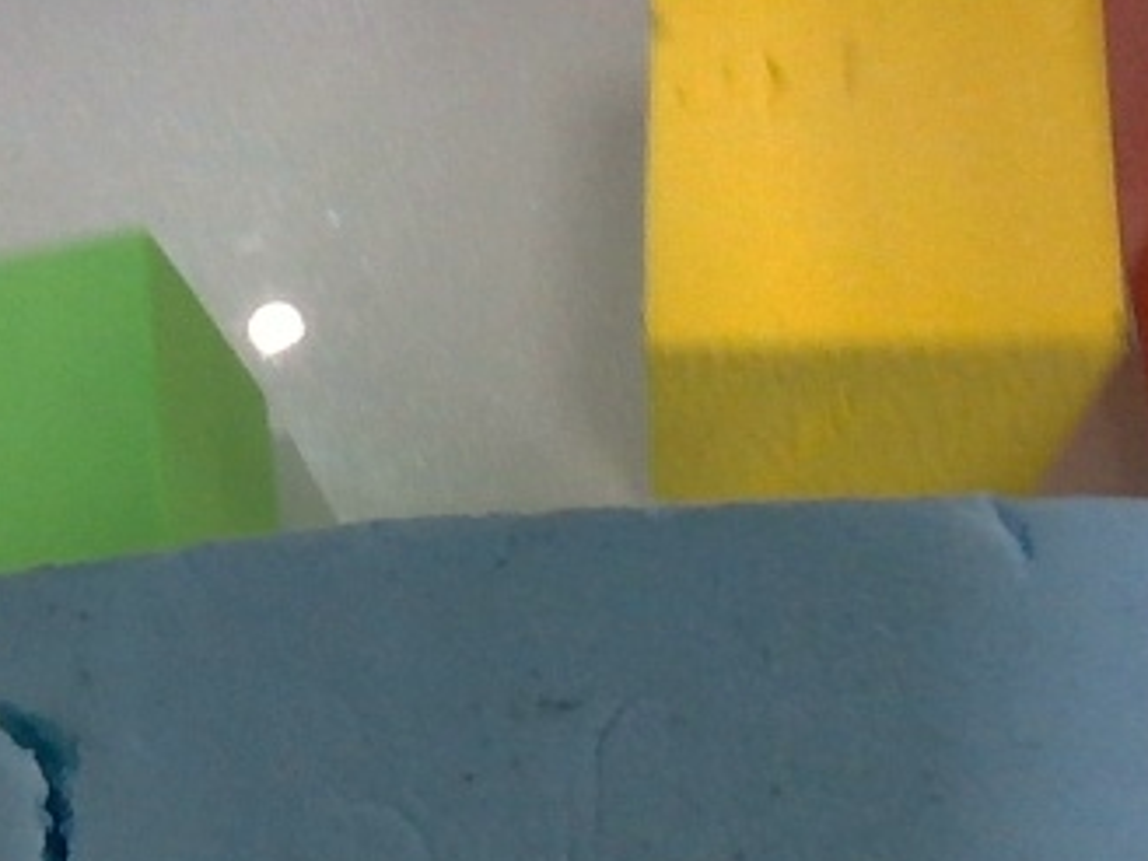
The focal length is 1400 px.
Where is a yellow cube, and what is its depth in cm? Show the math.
Location: (880, 204)
Endpoints: (648, 227), (1113, 206)
Size in the image = √((1113 − 648)² + (227 − 206)²) = 465 px
Physical size ≈ 5.8 cm
Depth = focal length × physical size ÷ size in the image = 1400 × 5.8 ÷ 465 = 17.5 cm
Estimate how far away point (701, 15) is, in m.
0.193
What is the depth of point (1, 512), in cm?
19.2
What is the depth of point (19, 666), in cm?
6.6
